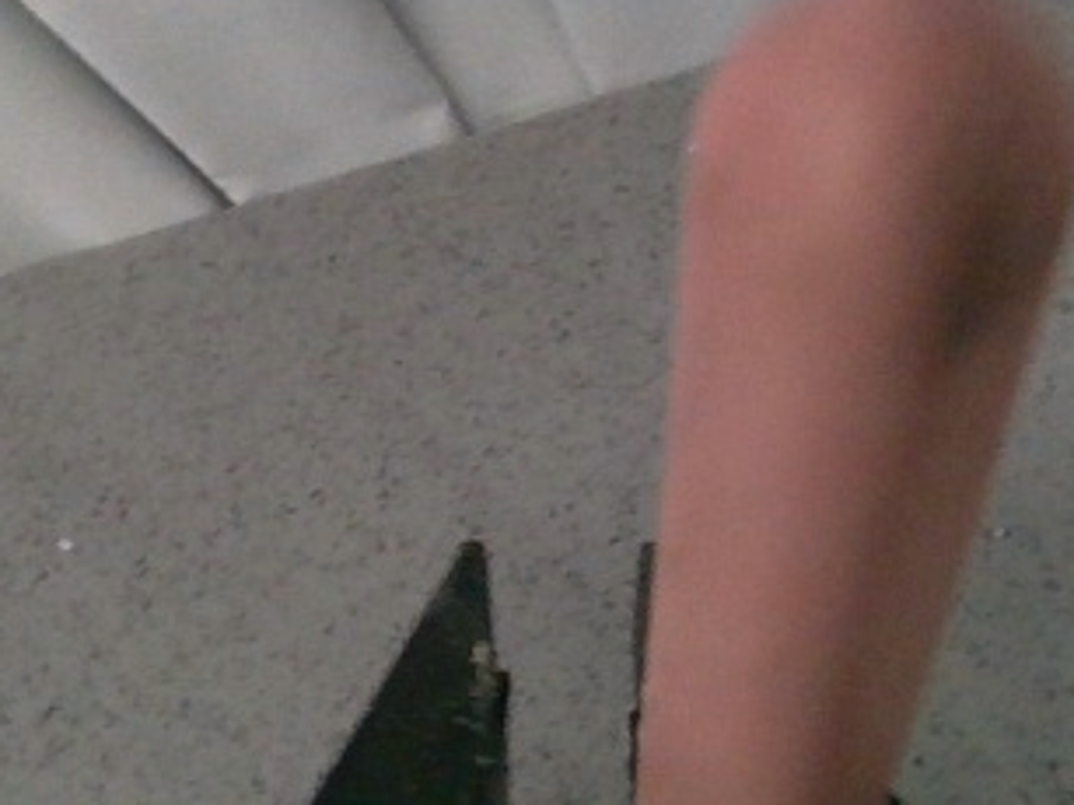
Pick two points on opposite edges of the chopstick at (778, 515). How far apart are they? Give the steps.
Physical size ≈ 1.0 cm
Edge pixels: (664, 504), (973, 535)
Apparent size = √((973 - 664)² + (535 - 504)²) = 311 px
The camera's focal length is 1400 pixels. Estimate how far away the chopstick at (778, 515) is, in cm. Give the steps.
Depth = focal length × physical size / apparent size = 1400 × 1.0 / 311 = 4.5 cm
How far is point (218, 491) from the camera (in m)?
0.395
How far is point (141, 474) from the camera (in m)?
0.410
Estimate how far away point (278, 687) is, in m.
0.355
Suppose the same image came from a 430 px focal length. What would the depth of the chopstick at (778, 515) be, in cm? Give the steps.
Depth = focal length × physical size / apparent size = 430 × 1.0 / 311 = 1.4 cm
